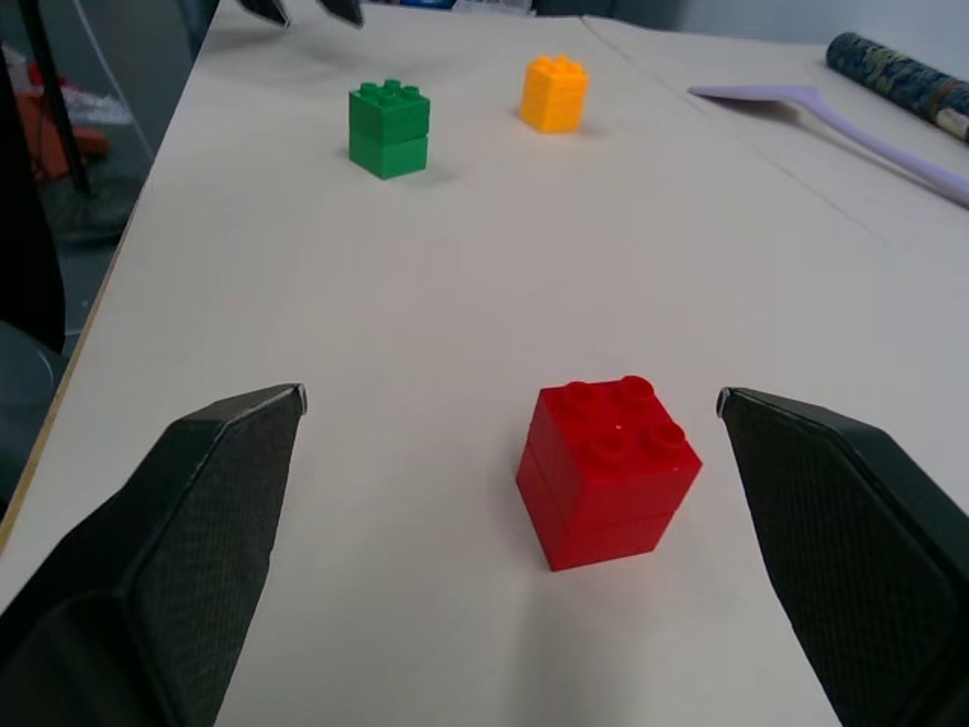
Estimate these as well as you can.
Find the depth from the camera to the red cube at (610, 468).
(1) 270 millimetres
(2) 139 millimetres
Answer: 2
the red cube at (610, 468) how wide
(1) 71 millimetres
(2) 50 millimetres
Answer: 2
